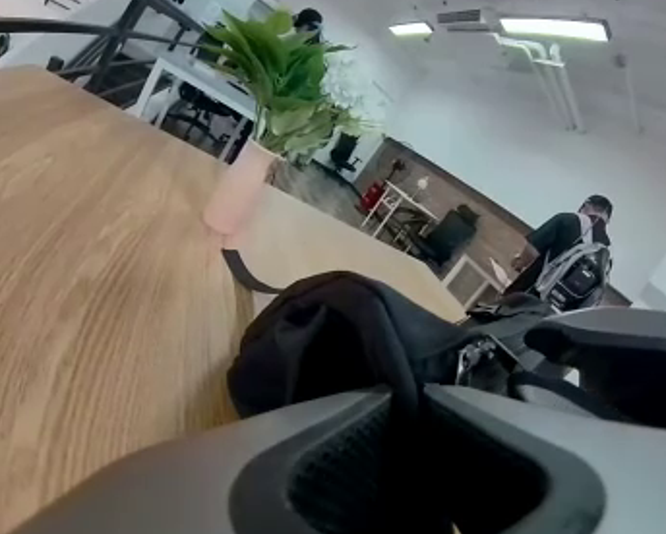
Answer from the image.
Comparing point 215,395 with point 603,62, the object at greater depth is point 603,62.
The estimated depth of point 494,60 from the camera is 3.007 meters.
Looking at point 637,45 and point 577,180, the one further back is point 577,180.
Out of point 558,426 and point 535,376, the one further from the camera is point 535,376.
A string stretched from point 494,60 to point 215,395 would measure 4.593 meters.
